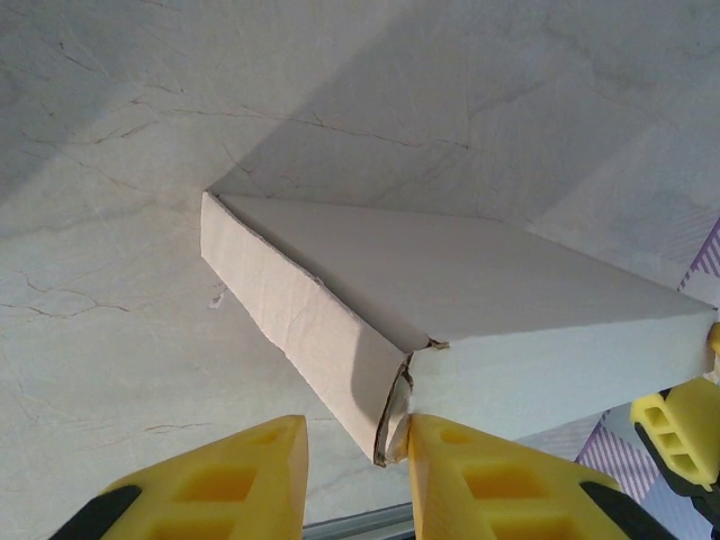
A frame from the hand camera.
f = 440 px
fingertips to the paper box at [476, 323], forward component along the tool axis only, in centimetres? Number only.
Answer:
2.1
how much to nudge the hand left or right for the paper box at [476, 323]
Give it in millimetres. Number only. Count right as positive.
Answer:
28
